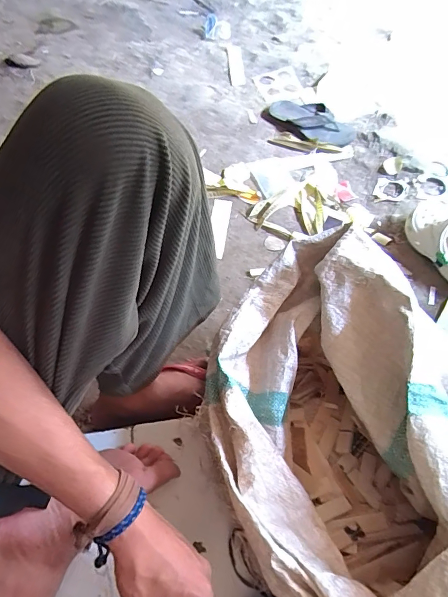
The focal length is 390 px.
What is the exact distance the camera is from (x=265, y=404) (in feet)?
1.519

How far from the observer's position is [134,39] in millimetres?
1285

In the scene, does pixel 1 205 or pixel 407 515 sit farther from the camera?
pixel 407 515

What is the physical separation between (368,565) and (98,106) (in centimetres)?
51.9

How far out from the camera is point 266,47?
1256 mm

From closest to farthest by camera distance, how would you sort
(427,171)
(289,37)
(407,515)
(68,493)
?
1. (68,493)
2. (407,515)
3. (427,171)
4. (289,37)

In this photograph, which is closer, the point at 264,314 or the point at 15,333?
the point at 15,333

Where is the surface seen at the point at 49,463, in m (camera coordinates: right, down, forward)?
(-0.139, 0.131, 0.309)

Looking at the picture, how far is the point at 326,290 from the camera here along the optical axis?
46.3 centimetres

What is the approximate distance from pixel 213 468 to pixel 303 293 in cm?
28.3

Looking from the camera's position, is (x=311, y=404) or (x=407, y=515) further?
(x=311, y=404)

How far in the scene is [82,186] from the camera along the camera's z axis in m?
0.260

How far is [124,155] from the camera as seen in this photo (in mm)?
251

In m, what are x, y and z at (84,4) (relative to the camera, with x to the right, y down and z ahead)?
(-0.499, -1.052, 1.386)

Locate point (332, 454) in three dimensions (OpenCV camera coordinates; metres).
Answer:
(0.144, 0.208, 0.516)

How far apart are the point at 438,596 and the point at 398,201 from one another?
846mm

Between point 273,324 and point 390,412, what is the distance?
0.173m

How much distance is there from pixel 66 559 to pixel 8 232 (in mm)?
354

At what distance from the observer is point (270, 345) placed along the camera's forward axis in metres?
0.502

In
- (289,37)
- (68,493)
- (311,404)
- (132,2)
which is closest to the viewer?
(68,493)

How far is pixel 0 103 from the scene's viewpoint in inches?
44.20

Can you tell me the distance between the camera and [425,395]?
15.47 inches

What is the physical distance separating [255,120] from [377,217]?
0.469m
